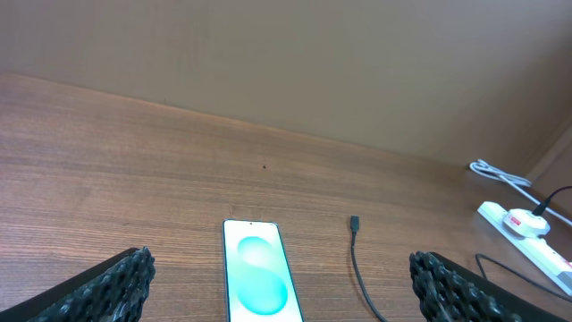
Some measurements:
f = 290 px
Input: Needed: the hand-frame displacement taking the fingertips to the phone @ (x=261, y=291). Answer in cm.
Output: left 2.4 cm, down 16.5 cm, forward 12.6 cm
